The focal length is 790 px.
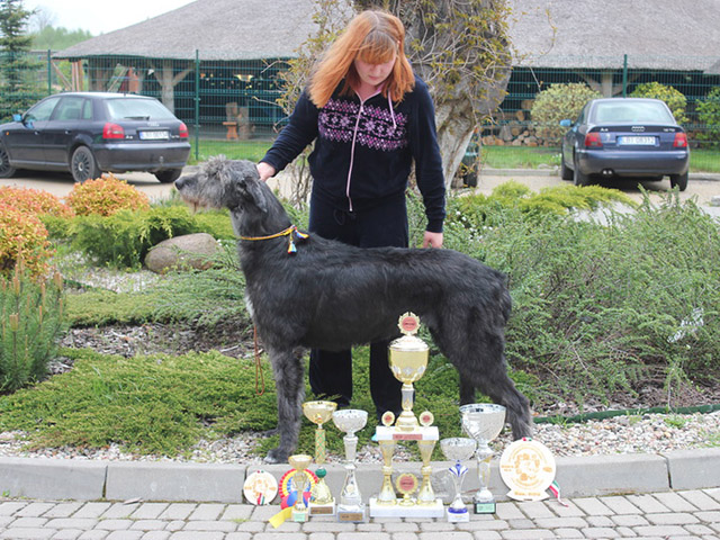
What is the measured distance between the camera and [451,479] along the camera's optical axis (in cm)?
404

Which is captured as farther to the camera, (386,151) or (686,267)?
(686,267)

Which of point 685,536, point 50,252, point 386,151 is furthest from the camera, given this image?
point 50,252

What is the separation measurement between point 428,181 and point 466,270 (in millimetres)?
616

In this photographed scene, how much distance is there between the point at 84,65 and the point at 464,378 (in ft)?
96.7

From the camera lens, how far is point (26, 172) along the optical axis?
64.2ft

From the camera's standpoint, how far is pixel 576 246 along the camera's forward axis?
6.31 metres

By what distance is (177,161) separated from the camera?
16.7 m

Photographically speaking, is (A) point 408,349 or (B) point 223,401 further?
(B) point 223,401

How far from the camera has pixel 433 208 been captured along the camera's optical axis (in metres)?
4.56

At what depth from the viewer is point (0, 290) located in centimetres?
541

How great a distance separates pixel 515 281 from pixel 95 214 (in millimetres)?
5400

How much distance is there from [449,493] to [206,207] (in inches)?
76.5

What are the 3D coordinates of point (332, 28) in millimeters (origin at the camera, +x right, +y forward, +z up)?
(-290, 8336, 2535)

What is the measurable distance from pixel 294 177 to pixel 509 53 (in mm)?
2576

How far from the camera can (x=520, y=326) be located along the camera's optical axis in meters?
5.59

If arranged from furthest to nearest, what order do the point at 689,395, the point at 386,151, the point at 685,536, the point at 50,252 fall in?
the point at 50,252 > the point at 689,395 > the point at 386,151 > the point at 685,536

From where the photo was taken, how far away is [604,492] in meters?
4.14

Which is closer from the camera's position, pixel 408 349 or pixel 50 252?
pixel 408 349

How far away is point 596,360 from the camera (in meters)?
5.46

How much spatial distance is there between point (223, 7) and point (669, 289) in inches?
1206

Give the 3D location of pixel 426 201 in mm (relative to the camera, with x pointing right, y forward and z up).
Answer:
(386, 4578, 393)

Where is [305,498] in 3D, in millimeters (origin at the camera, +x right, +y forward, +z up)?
(-265, 3850, -1111)
